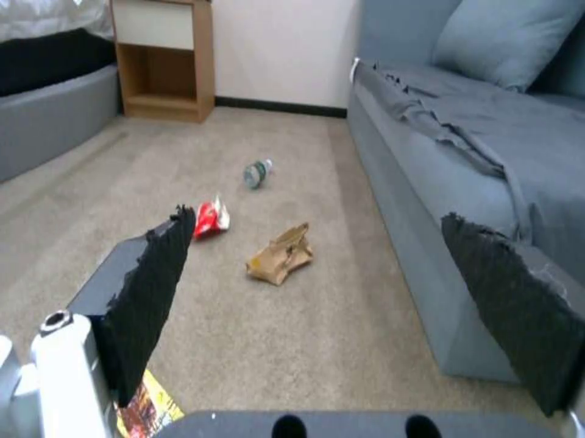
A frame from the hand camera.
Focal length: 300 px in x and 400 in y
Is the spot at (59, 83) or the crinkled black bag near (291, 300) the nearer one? I can't see the crinkled black bag here.
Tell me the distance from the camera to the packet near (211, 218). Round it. 82 centimetres.
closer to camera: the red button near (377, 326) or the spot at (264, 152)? I can't spot any red button.
